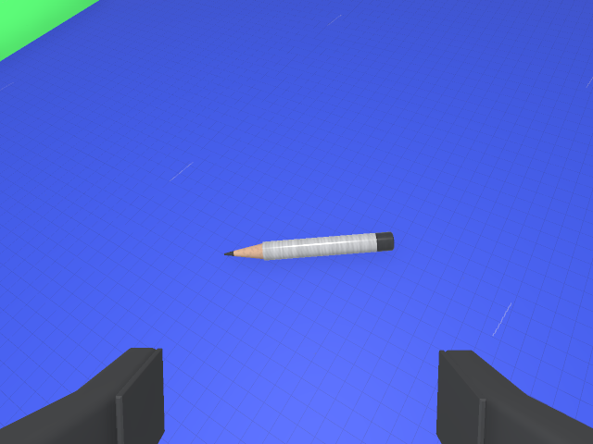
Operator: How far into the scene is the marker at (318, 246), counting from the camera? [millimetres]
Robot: roughly 348 mm
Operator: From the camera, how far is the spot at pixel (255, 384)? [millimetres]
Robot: roughly 301 mm
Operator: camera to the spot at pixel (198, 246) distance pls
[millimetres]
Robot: roughly 378 mm
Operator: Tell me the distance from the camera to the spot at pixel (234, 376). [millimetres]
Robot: roughly 306 mm
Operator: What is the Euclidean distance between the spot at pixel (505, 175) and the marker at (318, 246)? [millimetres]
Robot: roughly 197 mm
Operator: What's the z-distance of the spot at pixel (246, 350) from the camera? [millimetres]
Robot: roughly 317 mm
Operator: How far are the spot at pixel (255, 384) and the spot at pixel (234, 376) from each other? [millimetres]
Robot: roughly 17 mm
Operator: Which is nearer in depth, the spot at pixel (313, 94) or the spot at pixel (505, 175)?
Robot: the spot at pixel (505, 175)
